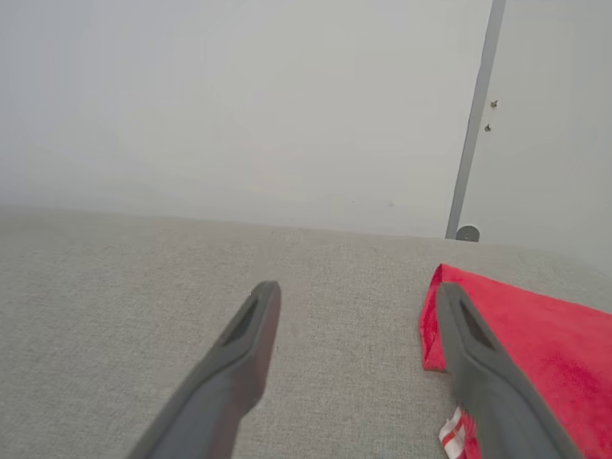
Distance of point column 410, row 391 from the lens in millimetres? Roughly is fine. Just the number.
268
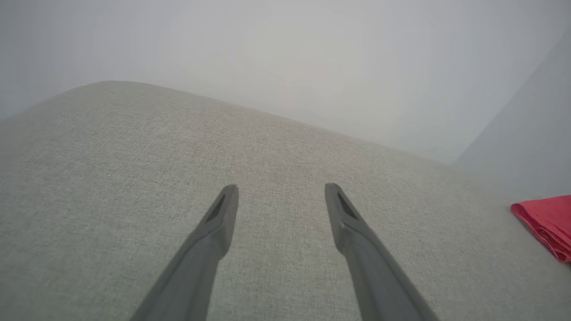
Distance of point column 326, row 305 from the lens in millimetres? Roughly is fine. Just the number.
157
